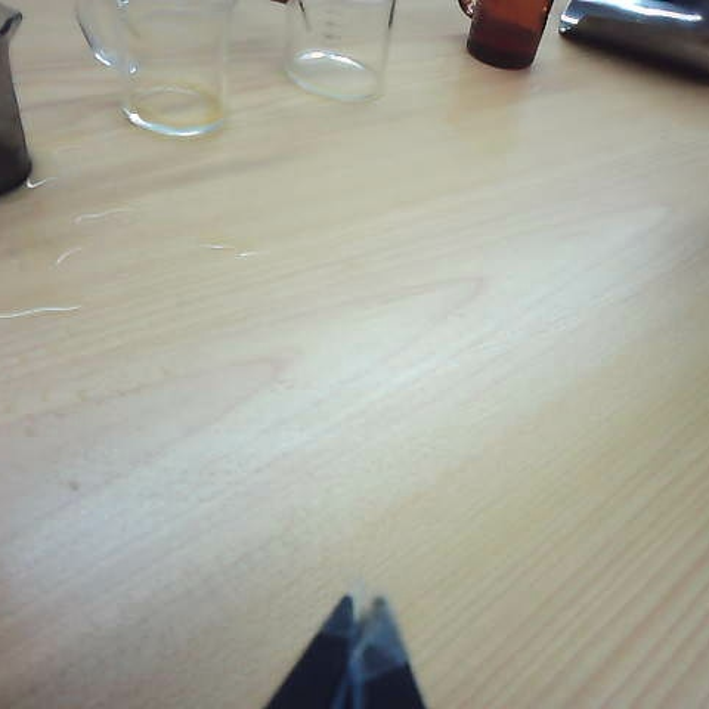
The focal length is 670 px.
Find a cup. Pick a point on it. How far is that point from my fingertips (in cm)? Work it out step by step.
Where the fingertips would meet: at (359, 625), depth ≈ 9.5 cm
Cup: at (338, 37), depth ≈ 41.2 cm
Forward = object depth − fingertip depth = 41.2 − 9.5 = 31.7 cm
Right of the fingertips ≈ -4.3 cm
Down from the fingertips ≈ -23.3 cm
Straight-line distance = √(forward² + right² + down²) = √(31.7² + (-4.3)² + (-23.3)²) = 39.6 cm
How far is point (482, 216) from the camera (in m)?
0.333
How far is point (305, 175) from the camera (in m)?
0.325
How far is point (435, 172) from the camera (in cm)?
35.2
